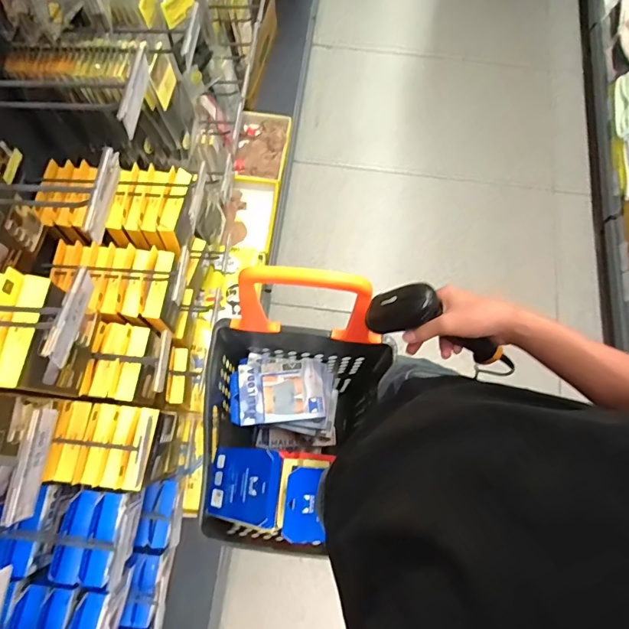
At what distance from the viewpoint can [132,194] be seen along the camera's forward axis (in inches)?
33.05

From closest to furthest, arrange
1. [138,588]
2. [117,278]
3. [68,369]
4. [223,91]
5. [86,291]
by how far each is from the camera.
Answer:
[86,291] < [68,369] < [117,278] < [138,588] < [223,91]

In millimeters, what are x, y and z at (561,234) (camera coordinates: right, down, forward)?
(925, -300, 1602)

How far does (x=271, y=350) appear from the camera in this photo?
3.310 feet

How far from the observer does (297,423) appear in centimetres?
100.1

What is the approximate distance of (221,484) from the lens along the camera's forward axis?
35.61 inches

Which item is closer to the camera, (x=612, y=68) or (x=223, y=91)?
(x=223, y=91)

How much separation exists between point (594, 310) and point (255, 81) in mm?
1448

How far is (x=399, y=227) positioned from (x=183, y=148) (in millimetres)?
1040

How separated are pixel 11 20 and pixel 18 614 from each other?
0.864 metres

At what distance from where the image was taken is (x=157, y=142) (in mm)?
880

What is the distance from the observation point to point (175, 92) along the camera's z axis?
80.4 cm

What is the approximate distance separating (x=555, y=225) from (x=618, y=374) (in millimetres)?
1406

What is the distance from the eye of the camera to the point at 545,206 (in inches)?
64.87

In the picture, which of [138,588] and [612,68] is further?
[612,68]

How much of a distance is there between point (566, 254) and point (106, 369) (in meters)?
1.551

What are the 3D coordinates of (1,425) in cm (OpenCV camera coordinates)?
(-37.1, 13.1, 50.7)

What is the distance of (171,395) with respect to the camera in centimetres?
100.4

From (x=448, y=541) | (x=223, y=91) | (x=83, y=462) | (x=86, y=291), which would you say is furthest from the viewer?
(x=223, y=91)

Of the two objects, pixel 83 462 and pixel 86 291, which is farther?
pixel 83 462

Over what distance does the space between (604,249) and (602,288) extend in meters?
0.146

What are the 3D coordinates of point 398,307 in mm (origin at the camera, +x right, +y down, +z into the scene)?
(104, -9, 532)

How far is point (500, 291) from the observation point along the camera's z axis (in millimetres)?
1619
